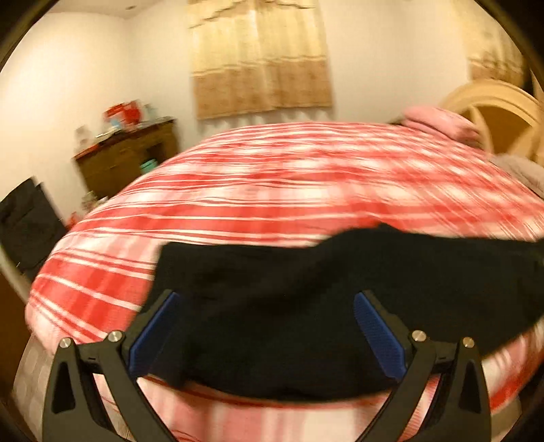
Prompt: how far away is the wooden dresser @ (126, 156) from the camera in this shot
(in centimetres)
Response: 147.8 cm.

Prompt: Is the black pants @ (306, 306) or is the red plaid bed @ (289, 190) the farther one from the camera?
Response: The red plaid bed.

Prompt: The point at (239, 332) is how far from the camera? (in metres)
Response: 0.152 m.

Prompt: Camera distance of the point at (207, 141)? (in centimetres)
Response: 102.7 cm.

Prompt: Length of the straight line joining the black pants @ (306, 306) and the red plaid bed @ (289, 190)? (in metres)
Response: 0.243 m.

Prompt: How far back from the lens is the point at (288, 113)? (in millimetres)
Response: 2065 mm.

